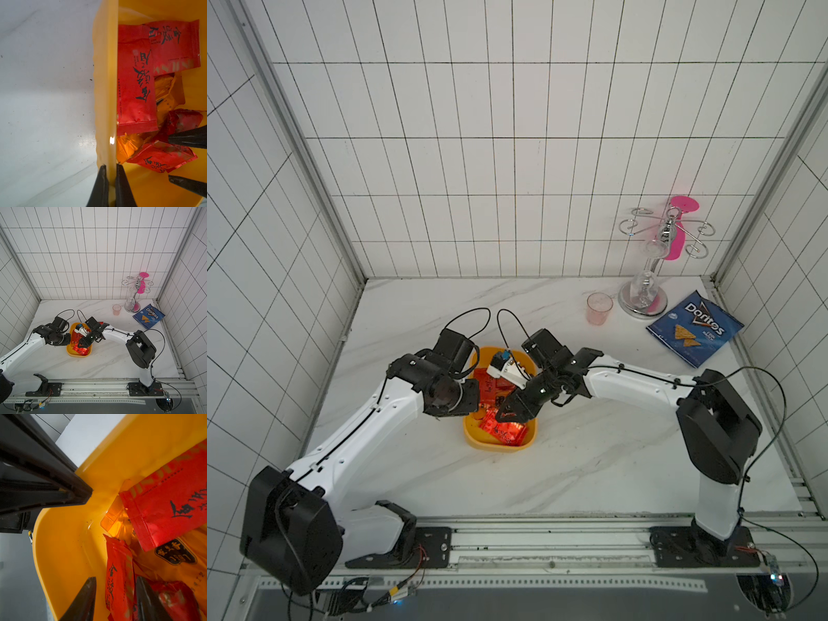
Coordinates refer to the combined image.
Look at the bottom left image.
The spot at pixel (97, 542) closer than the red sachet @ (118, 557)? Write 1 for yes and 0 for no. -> 0
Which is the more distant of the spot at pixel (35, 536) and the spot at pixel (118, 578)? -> the spot at pixel (35, 536)
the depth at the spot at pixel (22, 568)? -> about 0.435m
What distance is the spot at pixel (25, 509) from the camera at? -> about 0.083m
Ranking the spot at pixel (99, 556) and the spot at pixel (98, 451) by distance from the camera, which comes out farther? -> the spot at pixel (99, 556)
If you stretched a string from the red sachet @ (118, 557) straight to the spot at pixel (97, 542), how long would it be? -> about 0.064m
